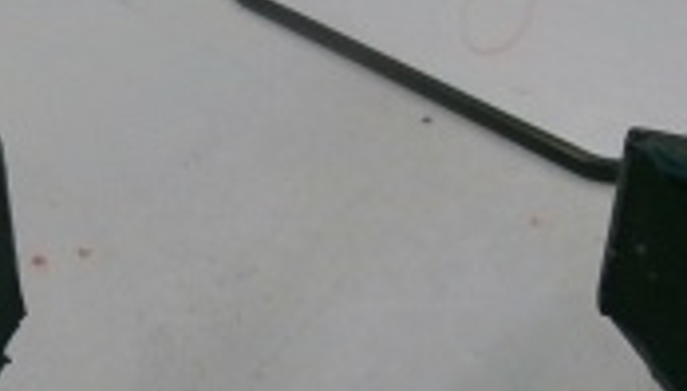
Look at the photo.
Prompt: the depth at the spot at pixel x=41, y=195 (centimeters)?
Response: 22.7 cm

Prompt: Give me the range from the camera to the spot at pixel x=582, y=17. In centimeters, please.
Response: 24.0 cm

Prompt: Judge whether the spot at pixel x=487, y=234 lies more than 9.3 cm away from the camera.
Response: Yes

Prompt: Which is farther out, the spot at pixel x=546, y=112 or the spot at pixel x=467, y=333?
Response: The spot at pixel x=546, y=112

